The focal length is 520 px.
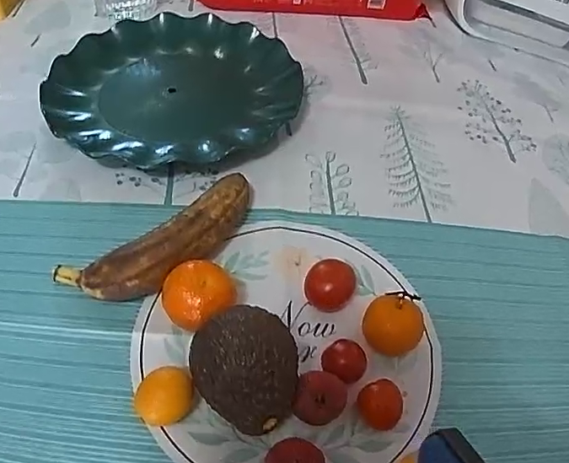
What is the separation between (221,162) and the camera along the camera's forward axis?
16.75 inches

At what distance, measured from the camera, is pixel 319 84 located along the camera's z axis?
51.1 centimetres

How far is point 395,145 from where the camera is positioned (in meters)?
0.466

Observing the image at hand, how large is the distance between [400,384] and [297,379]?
0.084 metres

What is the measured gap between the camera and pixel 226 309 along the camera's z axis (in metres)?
0.283

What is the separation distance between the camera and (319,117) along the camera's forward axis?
476mm

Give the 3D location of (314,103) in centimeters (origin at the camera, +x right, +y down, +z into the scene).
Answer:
(3.1, -12.3, 49.0)

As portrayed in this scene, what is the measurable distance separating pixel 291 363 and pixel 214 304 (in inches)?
2.49

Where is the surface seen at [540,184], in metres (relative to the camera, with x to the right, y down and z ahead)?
(0.252, -0.051, 0.463)

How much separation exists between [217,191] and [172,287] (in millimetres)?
86

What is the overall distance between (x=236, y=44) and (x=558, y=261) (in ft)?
1.226

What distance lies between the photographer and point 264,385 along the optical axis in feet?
0.859

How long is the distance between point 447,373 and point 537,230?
178mm

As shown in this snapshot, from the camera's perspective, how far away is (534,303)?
0.376 meters

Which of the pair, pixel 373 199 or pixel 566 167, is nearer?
pixel 373 199

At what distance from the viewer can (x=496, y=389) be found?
12.90 inches

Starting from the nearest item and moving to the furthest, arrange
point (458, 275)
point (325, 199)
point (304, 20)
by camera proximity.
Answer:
point (458, 275) < point (325, 199) < point (304, 20)

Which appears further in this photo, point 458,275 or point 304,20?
point 304,20

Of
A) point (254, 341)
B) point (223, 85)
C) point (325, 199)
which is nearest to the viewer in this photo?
point (254, 341)

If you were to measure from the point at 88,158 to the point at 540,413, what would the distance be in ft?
1.334

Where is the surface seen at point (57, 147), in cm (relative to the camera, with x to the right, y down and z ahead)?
(-19.5, -7.8, 42.0)

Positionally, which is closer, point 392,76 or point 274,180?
point 274,180

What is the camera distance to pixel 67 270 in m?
0.329
